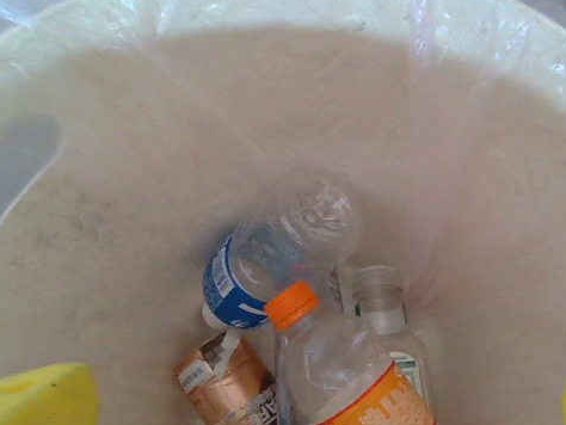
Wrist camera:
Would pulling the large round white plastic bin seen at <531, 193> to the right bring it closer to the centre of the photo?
no
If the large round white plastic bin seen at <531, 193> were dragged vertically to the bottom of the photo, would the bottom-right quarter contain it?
yes
